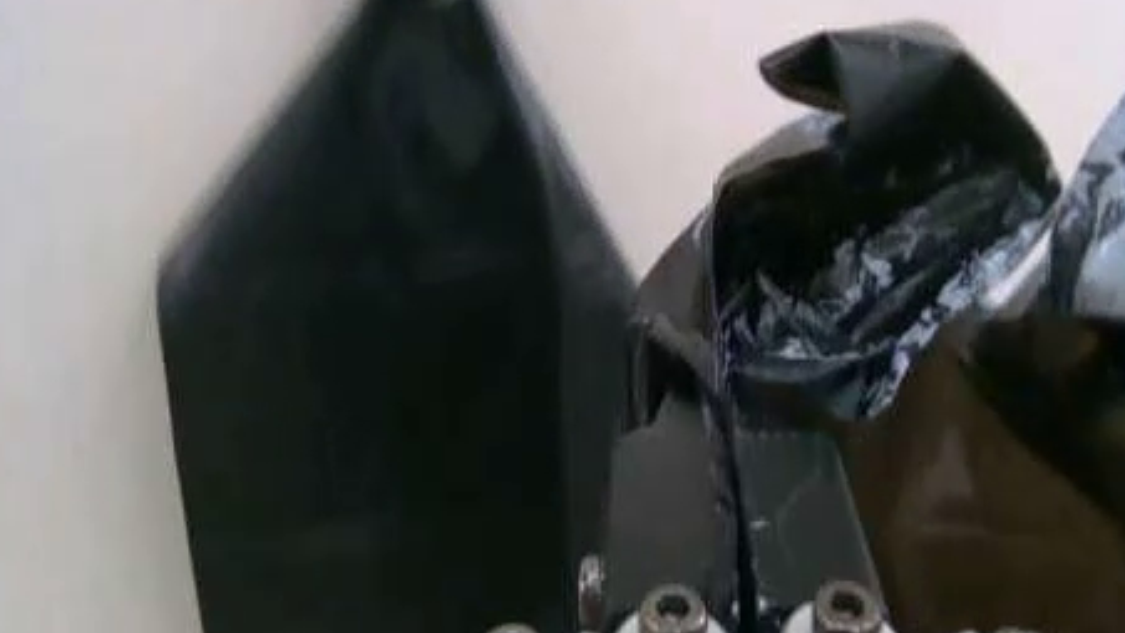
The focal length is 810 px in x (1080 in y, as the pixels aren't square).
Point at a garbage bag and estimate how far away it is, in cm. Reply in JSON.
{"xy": [396, 301], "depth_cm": 44.3}
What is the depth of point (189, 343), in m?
0.404
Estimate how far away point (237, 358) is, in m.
0.414
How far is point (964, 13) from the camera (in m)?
0.640
